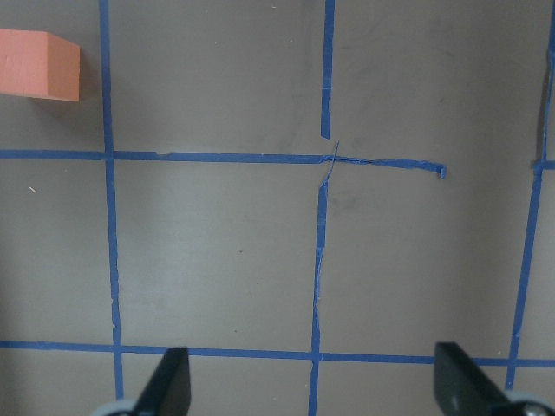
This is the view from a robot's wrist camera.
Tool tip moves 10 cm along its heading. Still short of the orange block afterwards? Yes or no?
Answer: yes
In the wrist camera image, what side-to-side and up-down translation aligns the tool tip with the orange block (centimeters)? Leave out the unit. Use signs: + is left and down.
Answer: [24.3, -17.4]
